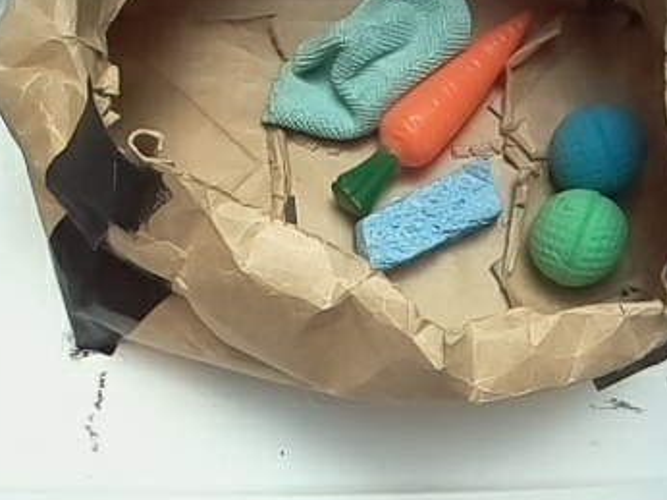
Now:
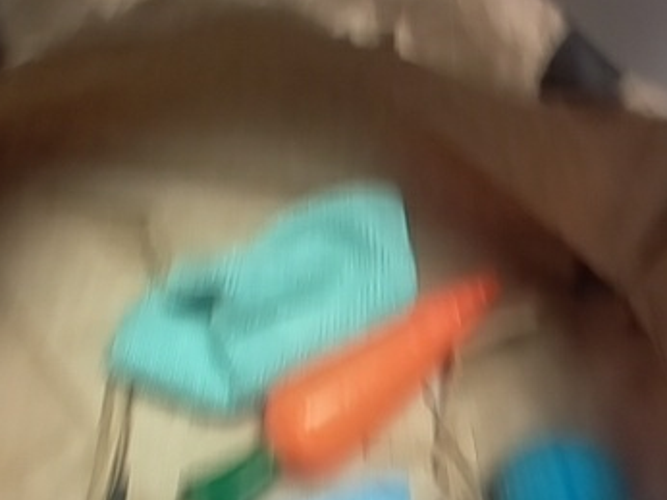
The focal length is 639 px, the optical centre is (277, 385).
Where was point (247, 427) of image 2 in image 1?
[370, 145]
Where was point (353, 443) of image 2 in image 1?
[445, 142]
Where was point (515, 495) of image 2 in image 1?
[567, 161]
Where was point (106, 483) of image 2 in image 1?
[282, 195]
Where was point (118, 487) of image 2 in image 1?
[290, 195]
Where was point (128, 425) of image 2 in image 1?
[287, 157]
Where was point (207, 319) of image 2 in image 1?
[328, 78]
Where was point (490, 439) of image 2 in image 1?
[542, 126]
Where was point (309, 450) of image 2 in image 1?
[416, 153]
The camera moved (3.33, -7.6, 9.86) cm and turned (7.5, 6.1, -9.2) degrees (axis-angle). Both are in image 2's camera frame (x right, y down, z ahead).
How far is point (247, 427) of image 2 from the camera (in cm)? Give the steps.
Same point in image 1: (370, 145)
Lens distortion: small
Without the rotation = (370, 145) rotated by (-7.5, -6.1, 9.2) degrees = (328, 250)
Disparity in y = 250 − 427 = -177 px
Pixels from centre = 250 − 385 = -135 px
Depth = (focal length × move down − pixels from centre × move ahead) / disparity = (639 × (-7.6) − (-135) × 9.86) / (-177) = (-4856.4 − (-1331.1)) / (-177) = -3525.3 / (-177) = 19.9 cm
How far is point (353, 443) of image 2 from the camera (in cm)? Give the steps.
Same point in image 1: (445, 142)
Lens distortion: small
Without the rotation = (445, 142) rotated by (-7.5, -6.1, 9.2) degrees = (397, 260)
Disparity in y = 260 − 443 = -183 px
Pixels from centre = 260 − 385 = -125 px
Depth = (focal length × move down − pixels from centre × move ahead) / disparity = (639 × (-7.6) − (-125) × 9.86) / (-183) = (-4856.4 − (-1232.5)) / (-183) = -3623.9 / (-183) = 19.8 cm
